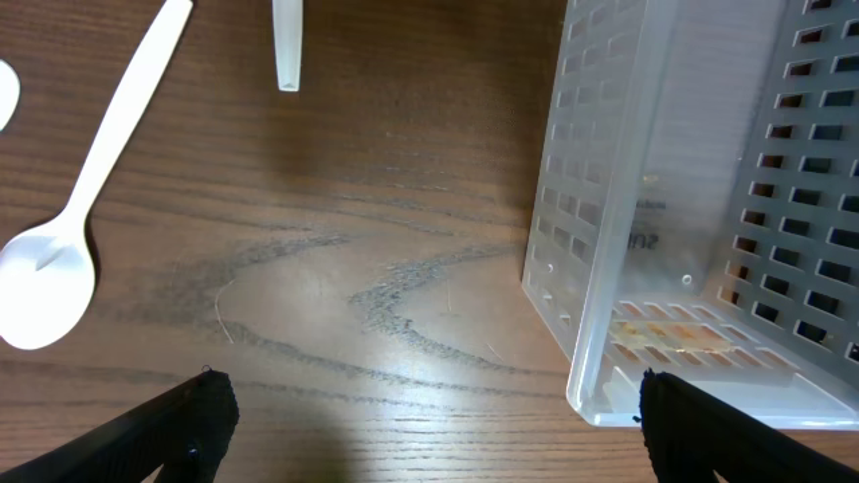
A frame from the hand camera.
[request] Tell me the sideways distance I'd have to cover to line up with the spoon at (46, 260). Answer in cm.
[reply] Left by 16.0 centimetres
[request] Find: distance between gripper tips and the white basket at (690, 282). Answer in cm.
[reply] 19.1 centimetres
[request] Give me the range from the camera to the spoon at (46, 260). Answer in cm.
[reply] 17.8 centimetres
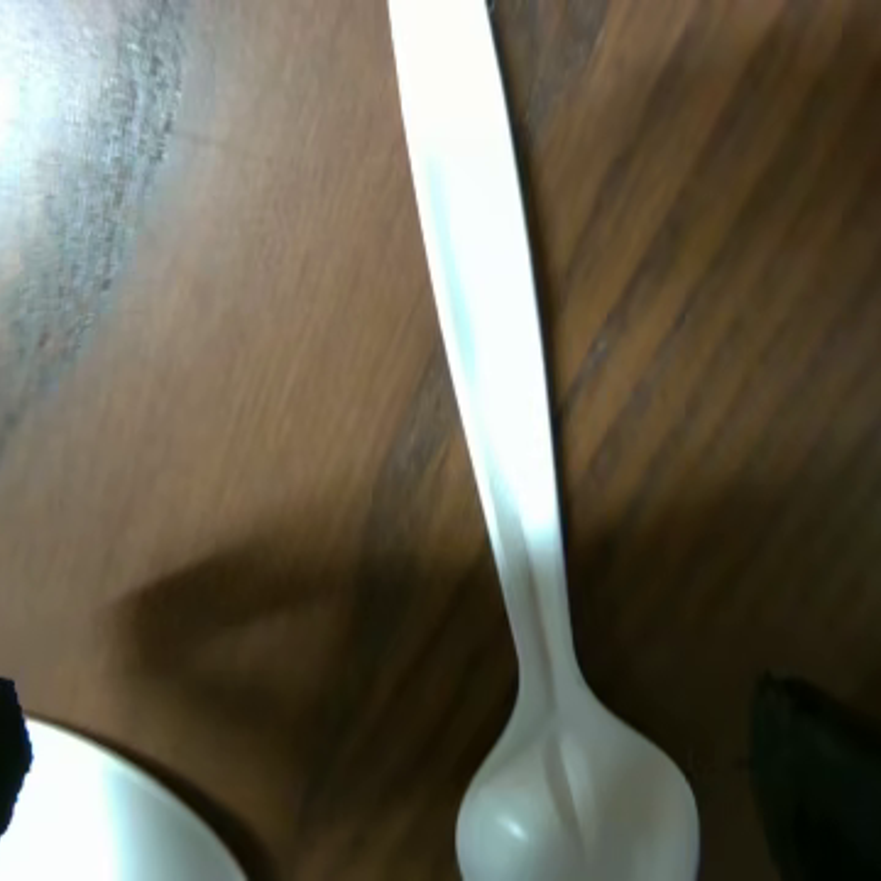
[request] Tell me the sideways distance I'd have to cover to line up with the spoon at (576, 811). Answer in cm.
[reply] Right by 3.2 centimetres
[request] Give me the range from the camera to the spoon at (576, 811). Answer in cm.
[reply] 12.4 centimetres
